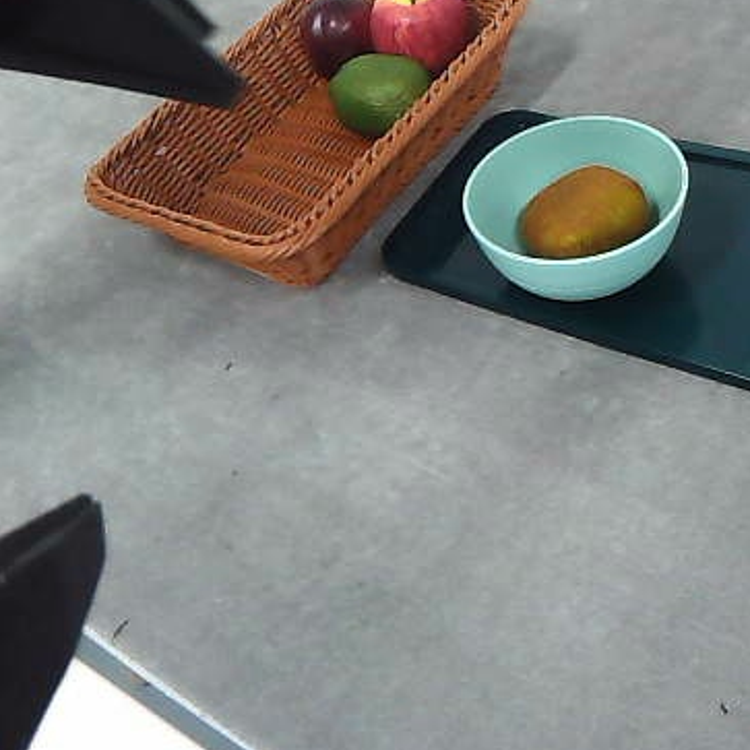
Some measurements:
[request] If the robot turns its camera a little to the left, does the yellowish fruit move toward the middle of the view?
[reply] no
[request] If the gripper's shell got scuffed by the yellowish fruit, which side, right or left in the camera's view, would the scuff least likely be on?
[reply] left
